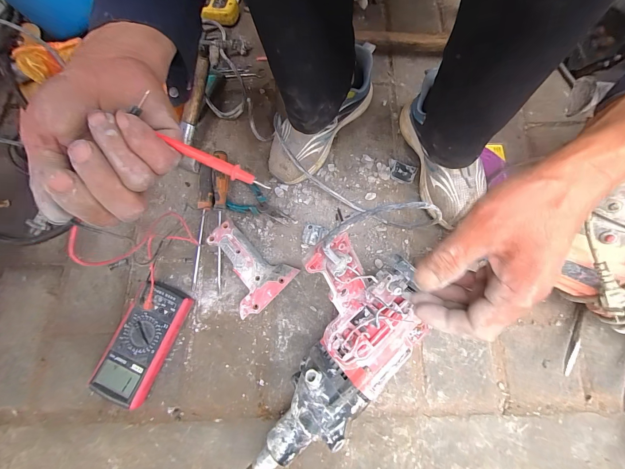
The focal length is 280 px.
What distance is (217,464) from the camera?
0.426 meters

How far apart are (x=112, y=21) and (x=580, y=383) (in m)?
0.728

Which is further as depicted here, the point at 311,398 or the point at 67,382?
the point at 67,382

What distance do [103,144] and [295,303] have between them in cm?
36.5

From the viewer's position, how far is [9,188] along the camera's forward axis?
1.941ft

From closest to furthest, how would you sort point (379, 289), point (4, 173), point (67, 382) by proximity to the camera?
point (379, 289) → point (67, 382) → point (4, 173)

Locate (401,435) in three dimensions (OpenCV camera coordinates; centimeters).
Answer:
(13.6, 30.8, 42.3)

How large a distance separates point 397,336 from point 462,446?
22.3 cm

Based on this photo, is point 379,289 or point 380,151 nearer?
point 379,289

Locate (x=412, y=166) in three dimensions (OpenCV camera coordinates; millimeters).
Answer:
(191, -129, 528)

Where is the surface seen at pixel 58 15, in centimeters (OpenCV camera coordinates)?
(-49.7, -42.8, 53.9)

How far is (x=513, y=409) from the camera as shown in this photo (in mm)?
425

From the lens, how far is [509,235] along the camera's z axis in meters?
0.177

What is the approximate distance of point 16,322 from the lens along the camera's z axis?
50.5 centimetres

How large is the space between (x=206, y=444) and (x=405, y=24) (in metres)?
0.955

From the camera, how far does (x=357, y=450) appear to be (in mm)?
422

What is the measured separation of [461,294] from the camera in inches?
9.57

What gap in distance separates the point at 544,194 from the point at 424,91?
37.3cm

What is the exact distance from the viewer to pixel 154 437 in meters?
0.444

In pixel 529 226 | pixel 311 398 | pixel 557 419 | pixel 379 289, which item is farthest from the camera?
pixel 557 419

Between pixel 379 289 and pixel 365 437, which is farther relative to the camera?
pixel 365 437

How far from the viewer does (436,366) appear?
1.453ft

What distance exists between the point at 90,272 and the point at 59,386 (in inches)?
7.71
